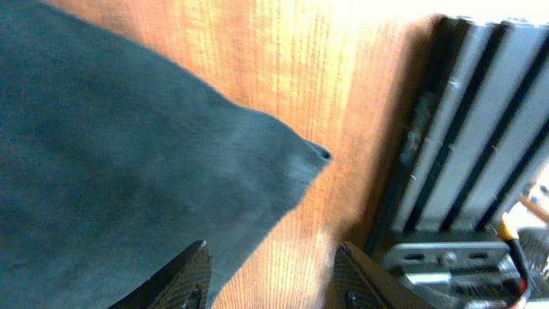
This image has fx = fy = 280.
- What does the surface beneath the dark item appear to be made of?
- The surface appears to be made of wood.
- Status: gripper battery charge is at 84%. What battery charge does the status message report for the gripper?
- The status message reports a battery charge of 84%.
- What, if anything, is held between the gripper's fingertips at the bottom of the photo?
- Nothing appears to be held between the gripper's fingertips.
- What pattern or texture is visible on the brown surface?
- The brown surface shows a streaked wood-grain pattern.
- Let me know the depth of the spot near (129,147). I need it in cm. Format: JSON
- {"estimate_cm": 13.3}
- i need the depth for the spot at pixel (342,40)
I need it in cm. Format: JSON
- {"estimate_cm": 11.2}
- Depth reading at the spot at pixel (217,105)? I need it in cm. Format: JSON
- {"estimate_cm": 12.3}
